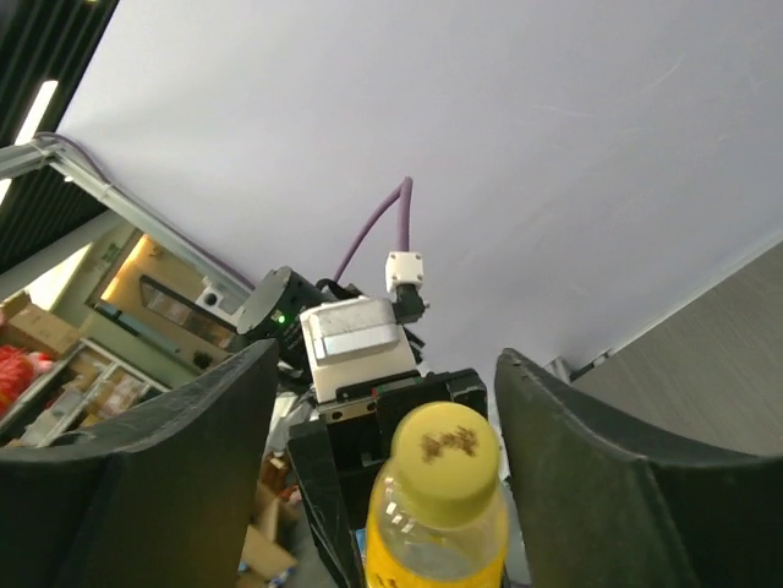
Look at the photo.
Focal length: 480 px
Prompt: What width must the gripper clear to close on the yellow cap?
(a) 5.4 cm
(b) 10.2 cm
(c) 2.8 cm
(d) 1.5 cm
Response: c

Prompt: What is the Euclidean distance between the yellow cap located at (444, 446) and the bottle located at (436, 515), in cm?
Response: 1.9 cm.

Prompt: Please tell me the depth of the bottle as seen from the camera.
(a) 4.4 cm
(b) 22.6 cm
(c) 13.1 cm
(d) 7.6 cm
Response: c

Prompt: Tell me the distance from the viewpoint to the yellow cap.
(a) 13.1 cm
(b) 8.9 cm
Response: a

